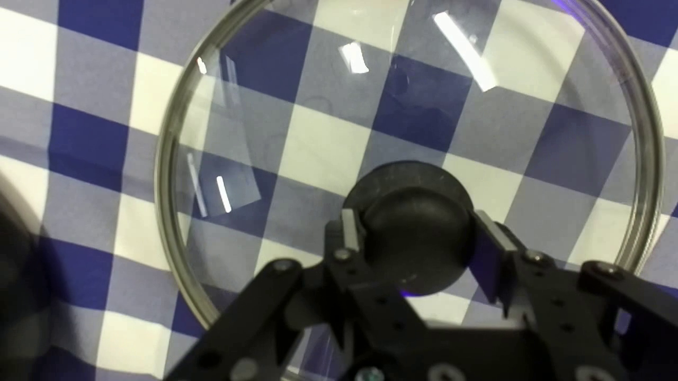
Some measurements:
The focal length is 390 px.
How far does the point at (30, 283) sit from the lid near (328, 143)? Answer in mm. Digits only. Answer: 189
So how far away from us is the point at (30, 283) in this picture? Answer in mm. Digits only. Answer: 223
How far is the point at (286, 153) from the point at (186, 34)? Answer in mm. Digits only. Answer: 79
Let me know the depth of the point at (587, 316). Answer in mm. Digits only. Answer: 92
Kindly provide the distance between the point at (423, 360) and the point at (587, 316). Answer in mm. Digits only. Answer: 46
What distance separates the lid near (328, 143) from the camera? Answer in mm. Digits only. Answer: 213
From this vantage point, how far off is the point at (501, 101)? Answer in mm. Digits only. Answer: 202
